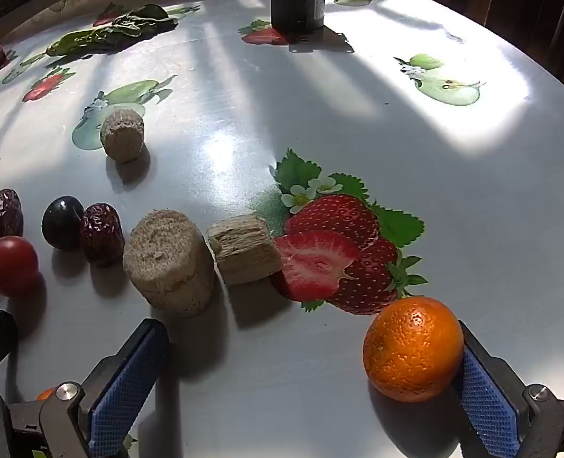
1. between the spot at 131,18 and the spot at 425,261 which is further from camera
the spot at 131,18
2. Could you work out the distance between the spot at 558,368 and the spot at 231,100?
240 mm
3. Okay, how far behind the spot at 562,285 does the spot at 231,100 sit?
95 mm
